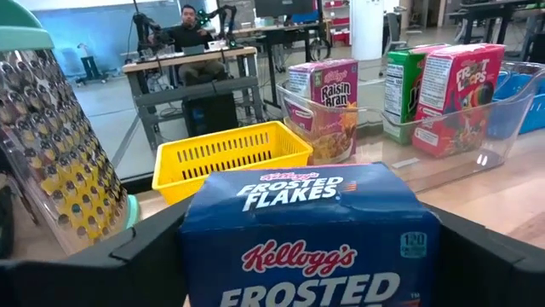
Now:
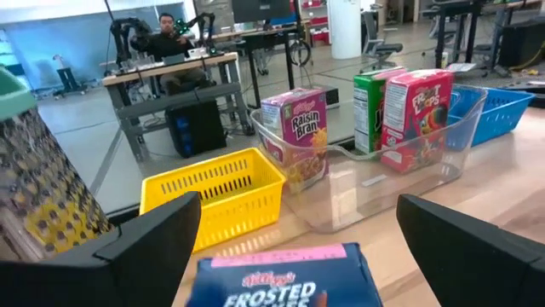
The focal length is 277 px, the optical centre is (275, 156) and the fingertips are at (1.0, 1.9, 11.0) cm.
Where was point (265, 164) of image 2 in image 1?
[289, 136]
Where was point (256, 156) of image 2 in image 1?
[279, 129]
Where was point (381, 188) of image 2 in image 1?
[414, 170]
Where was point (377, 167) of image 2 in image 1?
[409, 151]
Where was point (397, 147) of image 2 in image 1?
[435, 120]
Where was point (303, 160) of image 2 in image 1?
[330, 135]
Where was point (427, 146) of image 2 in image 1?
[467, 128]
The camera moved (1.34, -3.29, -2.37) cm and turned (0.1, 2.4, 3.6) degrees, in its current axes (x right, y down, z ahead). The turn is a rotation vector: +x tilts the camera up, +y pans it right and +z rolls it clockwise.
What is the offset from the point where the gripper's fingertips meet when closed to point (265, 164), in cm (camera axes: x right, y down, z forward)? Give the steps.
Same point in image 1: (289, 136)
Lens distortion: small
Corrected for the turn = (289, 136) rotated by (-0.1, -2.4, -3.6) degrees = (276, 136)
Parallax in y = 136 − 164 = -28 px
Pixels from centre = 136 − 156 = -20 px
Depth = (focal length × move down − pixels from centre × move ahead) ÷ parallax = (277 × (-3.29) − (-20) × (-2.37)) ÷ (-28) = (-911.33 − 47.4) ÷ (-28) = -958.73 ÷ (-28) = 34.2 cm
Right of the camera = (x − centre x) × depth ÷ focal length = (265 − 275) × 34.2 ÷ 277 = -1.2 cm
Down from the camera = (y − centre y) × depth ÷ focal length = (164 − 156) × 34.2 ÷ 277 = 1.0 cm
Offset = (right, down, depth) − fingertips = (-1.2, 1.0, 34.2) − (1.0, 1.9, 11.0) = (-2.2, -0.9, 23.2) cm
Between the fingers? no
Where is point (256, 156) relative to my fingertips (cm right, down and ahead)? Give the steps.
Same point in image 1: (279, 129)
Lens distortion: small
Corrected for the turn = (279, 129) rotated by (-0.1, -2.4, -3.6) degrees = (266, 130)
Parallax in y = 130 − 156 = -26 px
Pixels from centre = 130 − 156 = -26 px
Depth = (focal length × move down − pixels from centre × move ahead) ÷ parallax = (277 × (-3.29) − (-26) × (-2.37)) ÷ (-26) = (-911.33 − 61.62) ÷ (-26) = -972.95 ÷ (-26) = 37.4 cm
Right of the camera = (x − centre x) × depth ÷ focal length = (256 − 275) × 37.4 ÷ 277 = -2.6 cm
Down from the camera = (y − centre y) × depth ÷ focal length = (156 − 156) × 37.4 ÷ 277 = 0.0 cm
Offset = (right, down, depth) − fingertips = (-2.6, 0.0, 37.4) − (1.0, 1.9, 11.0) = (-3.6, -1.9, 26.4) cm
Between the fingers? no
